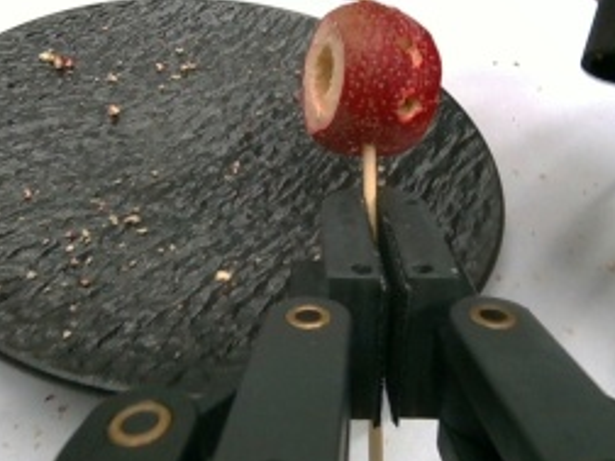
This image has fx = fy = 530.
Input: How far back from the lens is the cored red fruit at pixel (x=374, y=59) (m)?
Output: 0.091 m
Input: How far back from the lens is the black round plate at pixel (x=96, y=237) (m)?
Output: 0.164 m
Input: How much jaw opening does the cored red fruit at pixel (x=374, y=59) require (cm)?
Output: 2.6 cm
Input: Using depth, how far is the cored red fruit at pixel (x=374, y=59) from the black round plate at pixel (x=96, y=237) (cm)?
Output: 11.2 cm
